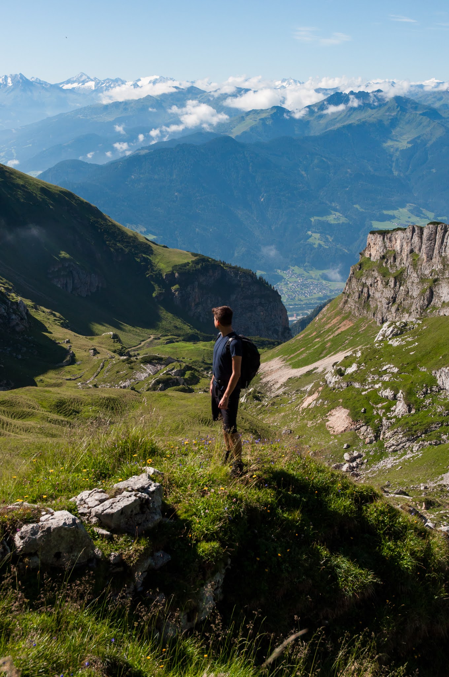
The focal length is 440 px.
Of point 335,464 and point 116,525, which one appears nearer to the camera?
point 116,525

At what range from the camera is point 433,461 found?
193 feet

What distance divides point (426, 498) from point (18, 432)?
3525 cm

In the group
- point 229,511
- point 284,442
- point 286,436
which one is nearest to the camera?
point 229,511

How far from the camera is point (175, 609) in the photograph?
723cm

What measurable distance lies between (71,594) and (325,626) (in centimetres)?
500

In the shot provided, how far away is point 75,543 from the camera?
7008 mm

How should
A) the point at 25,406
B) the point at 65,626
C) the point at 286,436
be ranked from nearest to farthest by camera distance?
the point at 65,626 → the point at 286,436 → the point at 25,406

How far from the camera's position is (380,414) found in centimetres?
7944

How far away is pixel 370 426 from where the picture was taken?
77750 millimetres

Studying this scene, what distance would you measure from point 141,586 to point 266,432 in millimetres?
47338

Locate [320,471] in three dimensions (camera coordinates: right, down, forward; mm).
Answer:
(2551, 3547, 11625)

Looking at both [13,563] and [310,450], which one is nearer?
[13,563]

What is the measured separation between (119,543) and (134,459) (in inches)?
100

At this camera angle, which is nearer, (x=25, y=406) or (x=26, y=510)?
(x=26, y=510)

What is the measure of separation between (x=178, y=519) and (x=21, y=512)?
2.87m

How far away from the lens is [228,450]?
1034 centimetres

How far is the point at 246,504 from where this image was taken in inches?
362

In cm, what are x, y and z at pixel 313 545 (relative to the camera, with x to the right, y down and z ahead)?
(193, 447, 941)

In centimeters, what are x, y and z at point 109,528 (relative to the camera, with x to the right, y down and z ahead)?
(-206, 340, 780)

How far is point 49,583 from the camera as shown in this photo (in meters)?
6.48

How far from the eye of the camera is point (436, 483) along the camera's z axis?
52.7 meters

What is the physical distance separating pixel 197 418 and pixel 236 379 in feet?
128
